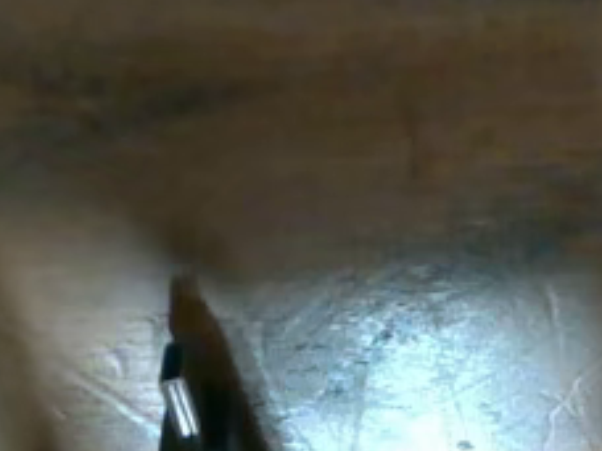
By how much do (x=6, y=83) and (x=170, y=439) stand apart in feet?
0.115

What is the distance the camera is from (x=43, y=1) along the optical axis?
0.218ft

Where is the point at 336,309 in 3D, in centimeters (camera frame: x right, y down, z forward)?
(0.3, 0.8, 7.9)

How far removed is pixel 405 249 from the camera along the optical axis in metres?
0.076

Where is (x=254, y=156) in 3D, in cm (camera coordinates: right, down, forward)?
(-0.4, -0.6, 7.3)

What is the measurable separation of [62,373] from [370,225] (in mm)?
34

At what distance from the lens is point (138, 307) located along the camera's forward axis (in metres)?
0.080

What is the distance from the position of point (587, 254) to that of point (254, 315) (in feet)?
0.101

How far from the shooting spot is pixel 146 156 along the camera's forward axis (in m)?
0.073

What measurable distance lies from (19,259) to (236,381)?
23mm

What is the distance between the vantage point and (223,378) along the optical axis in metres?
0.084

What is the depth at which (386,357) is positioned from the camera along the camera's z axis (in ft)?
0.270

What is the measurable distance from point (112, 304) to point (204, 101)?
2.2cm

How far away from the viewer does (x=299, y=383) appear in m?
0.084

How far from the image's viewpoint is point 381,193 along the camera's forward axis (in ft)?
0.242

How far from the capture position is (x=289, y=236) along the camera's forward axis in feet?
0.249

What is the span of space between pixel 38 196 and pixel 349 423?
38 millimetres

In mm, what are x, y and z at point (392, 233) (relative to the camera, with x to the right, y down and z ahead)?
(8, 1, 76)
